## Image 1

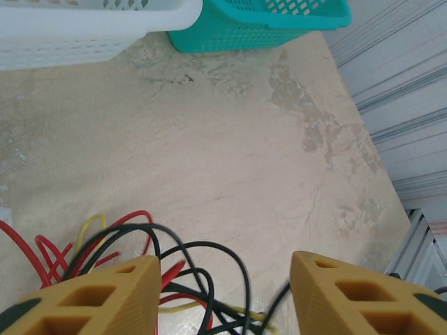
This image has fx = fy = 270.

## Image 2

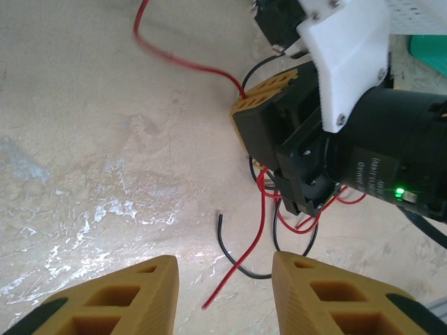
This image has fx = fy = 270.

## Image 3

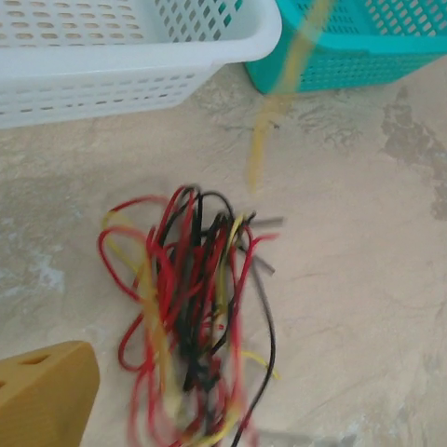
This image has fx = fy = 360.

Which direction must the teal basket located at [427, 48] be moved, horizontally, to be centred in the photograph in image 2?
left
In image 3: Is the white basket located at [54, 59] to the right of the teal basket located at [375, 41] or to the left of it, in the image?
left
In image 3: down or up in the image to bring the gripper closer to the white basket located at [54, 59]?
up
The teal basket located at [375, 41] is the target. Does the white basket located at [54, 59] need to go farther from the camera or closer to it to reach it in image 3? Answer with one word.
farther
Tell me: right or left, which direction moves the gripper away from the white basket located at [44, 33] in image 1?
right
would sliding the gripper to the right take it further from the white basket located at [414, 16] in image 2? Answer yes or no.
no
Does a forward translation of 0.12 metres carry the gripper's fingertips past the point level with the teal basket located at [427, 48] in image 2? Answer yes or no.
no
